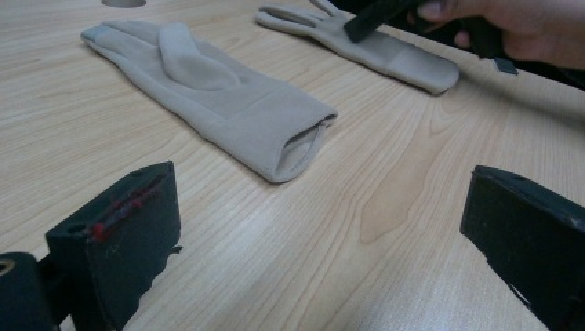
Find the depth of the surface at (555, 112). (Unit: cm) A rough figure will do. 29 cm
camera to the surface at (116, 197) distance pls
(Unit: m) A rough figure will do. 0.06 m
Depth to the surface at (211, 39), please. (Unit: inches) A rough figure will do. 12 in
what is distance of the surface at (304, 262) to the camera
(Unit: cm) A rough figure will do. 14 cm
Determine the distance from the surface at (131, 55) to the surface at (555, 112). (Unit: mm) 400 mm
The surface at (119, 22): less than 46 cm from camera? yes
